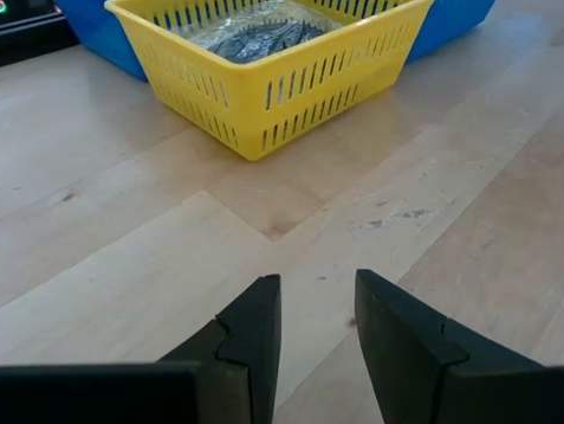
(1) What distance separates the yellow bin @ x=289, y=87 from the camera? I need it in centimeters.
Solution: 17.9
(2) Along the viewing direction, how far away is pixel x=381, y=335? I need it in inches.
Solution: 3.4
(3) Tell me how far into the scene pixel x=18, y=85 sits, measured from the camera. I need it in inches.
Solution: 10.2
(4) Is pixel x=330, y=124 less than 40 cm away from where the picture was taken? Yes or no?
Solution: yes
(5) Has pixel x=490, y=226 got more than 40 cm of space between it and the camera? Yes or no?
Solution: no
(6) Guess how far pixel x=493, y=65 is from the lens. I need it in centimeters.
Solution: 29.0
